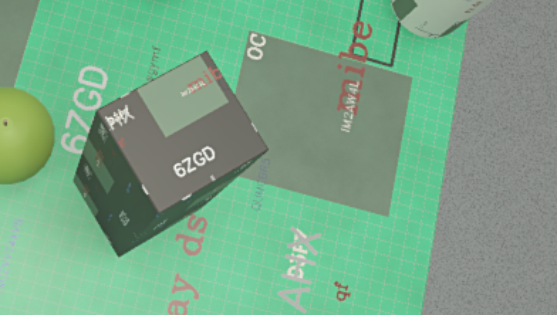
Input: Can you tell how far the point at (121, 246) is from the camera? In centimeters, please. Roughly is fine. Number only.
Output: 68
Input: Can you tell how far the box seen at (164, 152) is from the camera? In centimeters, please. Roughly is fine. Number only.
Output: 54
Input: Can you tell how far the point at (101, 196) is from the camera? In centimeters, please. Roughly is fine. Number only.
Output: 65
Input: Can you tell how far the point at (249, 126) is from the camera? In centimeters, please. Roughly is fine. Number only.
Output: 55
Input: Can you tell how far the point at (107, 170) is from the camera? In centimeters, please. Roughly is fine. Number only.
Output: 59
